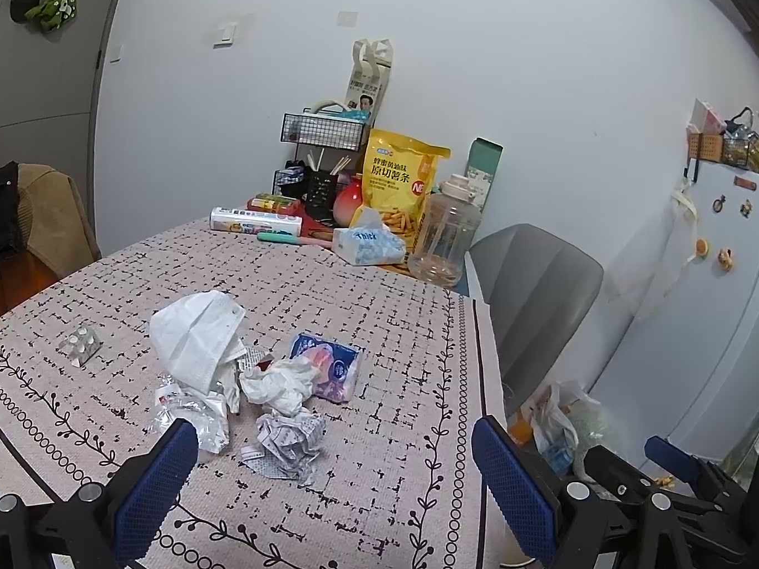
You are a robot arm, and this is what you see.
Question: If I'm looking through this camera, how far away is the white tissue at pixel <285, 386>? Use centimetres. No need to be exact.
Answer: Roughly 29 centimetres from the viewpoint.

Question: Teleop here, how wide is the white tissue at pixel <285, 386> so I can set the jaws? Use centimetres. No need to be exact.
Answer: I'd say 6 centimetres.

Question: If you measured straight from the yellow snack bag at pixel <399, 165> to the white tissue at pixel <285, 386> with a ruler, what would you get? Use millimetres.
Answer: approx 682 millimetres

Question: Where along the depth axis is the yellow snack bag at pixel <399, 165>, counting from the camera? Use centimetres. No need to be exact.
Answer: About 77 centimetres from the camera.

